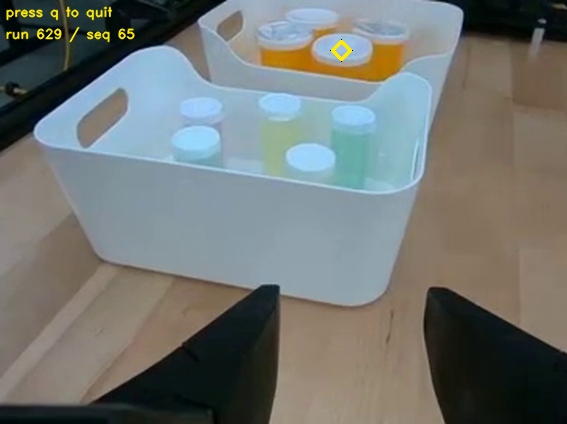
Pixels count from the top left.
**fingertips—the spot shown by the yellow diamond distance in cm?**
30.6cm.

